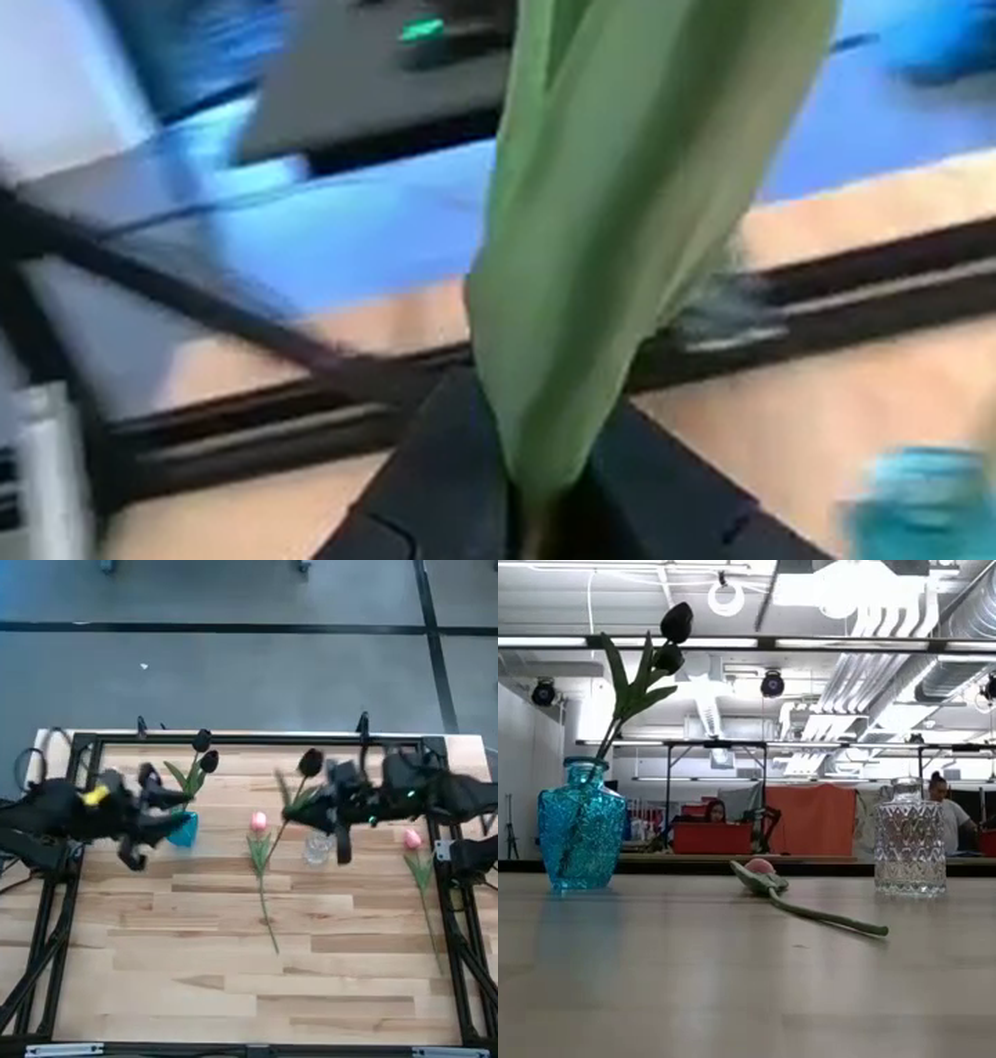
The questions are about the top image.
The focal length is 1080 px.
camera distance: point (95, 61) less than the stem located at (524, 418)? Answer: Nope.
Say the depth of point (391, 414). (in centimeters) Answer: 71 cm.
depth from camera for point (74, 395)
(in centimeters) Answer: 68 cm.
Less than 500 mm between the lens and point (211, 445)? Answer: Nope.
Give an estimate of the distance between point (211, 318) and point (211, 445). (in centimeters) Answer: 11 cm.
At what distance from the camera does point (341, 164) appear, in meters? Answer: 1.05 m.
